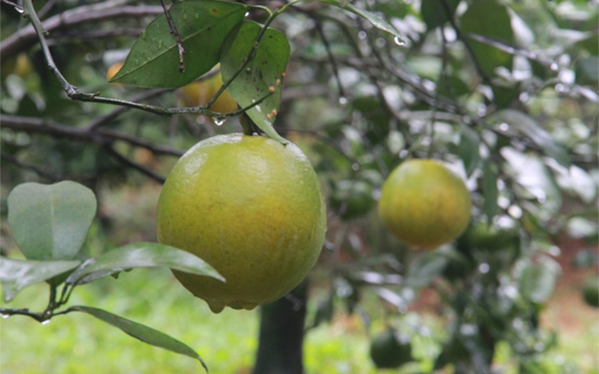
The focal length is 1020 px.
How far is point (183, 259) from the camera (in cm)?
38.4
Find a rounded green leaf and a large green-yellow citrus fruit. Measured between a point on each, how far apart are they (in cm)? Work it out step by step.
Rounded green leaf: pixel (50, 219), depth ≈ 44.7 cm
Large green-yellow citrus fruit: pixel (244, 217), depth ≈ 44.1 cm
Difference across the image ≈ 8.5 cm
Depth difference = 44.7 − 44.1 = 0.6 cm
Straight-line distance = √(difference across the image² + depth difference²) = √(8.5² + 0.6²) = 8.5 cm
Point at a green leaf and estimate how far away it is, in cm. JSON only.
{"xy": [143, 260], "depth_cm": 39.0}
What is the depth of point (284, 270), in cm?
45.0
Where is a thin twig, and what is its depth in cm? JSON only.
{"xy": [329, 53], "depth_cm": 78.1}
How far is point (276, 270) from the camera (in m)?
0.45
